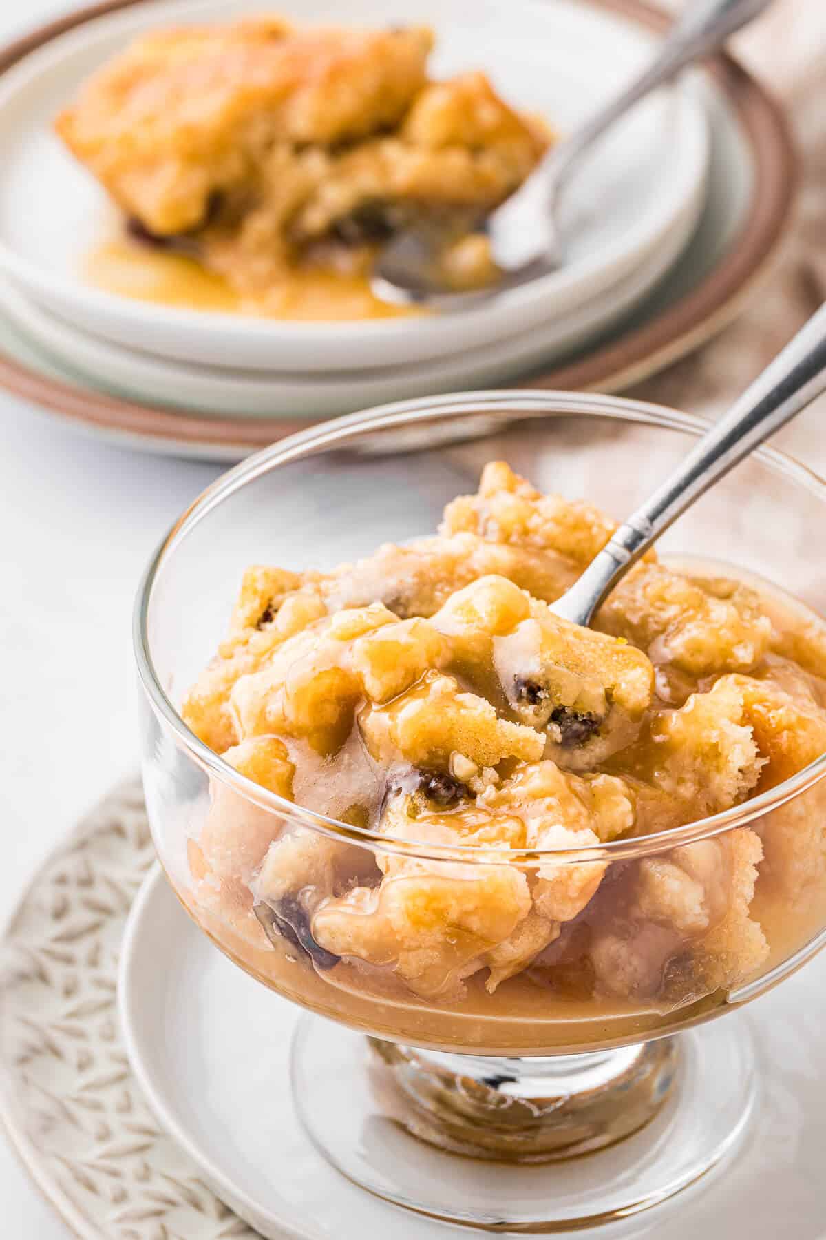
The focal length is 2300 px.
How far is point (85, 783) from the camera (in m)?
0.403
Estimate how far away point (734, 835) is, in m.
0.306
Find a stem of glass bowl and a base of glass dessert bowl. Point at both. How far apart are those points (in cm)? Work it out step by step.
Stem of glass bowl: at (524, 1097), depth ≈ 34.3 cm
Base of glass dessert bowl: at (523, 1123), depth ≈ 34.0 cm
Offset across the image ≈ 0.3 cm
Depth offset = 34.3 - 34.0 = 0.3 cm
Straight-line distance = sqrt(offset across the image^2 + depth offset^2) = sqrt(0.3^2 + 0.3^2) = 0.4 cm
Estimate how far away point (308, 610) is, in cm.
33.1
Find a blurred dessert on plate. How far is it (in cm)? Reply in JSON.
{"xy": [290, 161], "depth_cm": 50.2}
